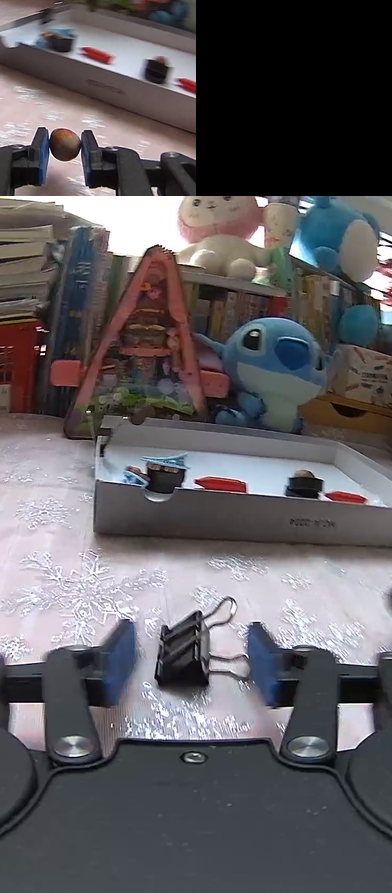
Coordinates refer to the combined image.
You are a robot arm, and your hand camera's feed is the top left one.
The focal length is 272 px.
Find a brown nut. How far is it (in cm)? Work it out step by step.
Pixel: (65, 144)
Endpoints: (65, 128), (65, 161)
Size in pixels = 161 − 128 = 33 px
True size ≈ 1.6 cm
Depth = focal length × true size ÷ size in pixels = 272 × 1.6 ÷ 33 = 13.2 cm
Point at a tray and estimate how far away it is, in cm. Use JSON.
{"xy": [125, 100], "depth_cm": 24.5}
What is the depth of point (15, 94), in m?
0.255
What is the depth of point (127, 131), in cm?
22.2
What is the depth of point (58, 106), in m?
0.244
